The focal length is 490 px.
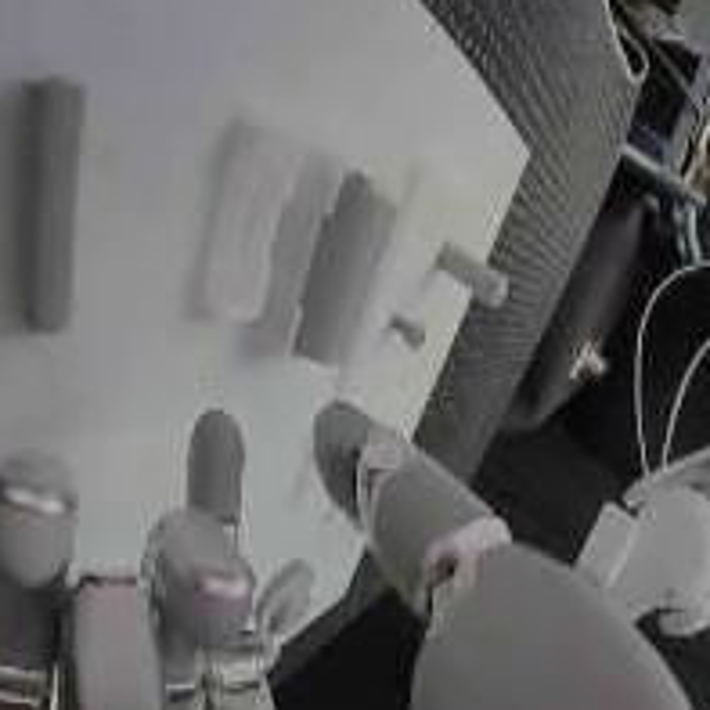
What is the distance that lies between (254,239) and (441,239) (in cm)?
14.9

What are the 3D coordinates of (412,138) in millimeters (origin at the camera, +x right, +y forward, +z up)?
(28, 231, 83)

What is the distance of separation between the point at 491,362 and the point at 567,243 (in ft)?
0.572

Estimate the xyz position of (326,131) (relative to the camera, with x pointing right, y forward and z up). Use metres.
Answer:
(-0.010, 0.186, 0.069)

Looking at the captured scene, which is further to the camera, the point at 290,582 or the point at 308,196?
the point at 290,582

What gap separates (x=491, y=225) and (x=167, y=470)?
0.274 meters

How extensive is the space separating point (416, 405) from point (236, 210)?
255 millimetres

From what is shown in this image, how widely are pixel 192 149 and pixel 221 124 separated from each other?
12mm

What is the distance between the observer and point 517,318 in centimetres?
55.4

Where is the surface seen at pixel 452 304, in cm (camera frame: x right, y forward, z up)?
(7.0, 35.8, 3.1)

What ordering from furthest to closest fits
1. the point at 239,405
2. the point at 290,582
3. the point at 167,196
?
the point at 290,582
the point at 239,405
the point at 167,196

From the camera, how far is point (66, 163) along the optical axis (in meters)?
0.098

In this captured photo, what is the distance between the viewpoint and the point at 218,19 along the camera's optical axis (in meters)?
0.131

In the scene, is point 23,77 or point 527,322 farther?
point 527,322

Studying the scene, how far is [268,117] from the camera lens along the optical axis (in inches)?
6.37

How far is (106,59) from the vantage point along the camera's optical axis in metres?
0.110

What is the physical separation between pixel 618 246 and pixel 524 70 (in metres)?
1.251

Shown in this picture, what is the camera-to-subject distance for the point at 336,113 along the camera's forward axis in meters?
0.186

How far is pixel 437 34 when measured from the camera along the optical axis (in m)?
0.213

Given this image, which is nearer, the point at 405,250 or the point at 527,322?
the point at 405,250

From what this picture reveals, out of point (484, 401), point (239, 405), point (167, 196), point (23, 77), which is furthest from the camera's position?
point (484, 401)

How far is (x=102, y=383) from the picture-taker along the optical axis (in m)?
0.144

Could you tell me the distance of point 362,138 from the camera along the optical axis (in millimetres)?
204
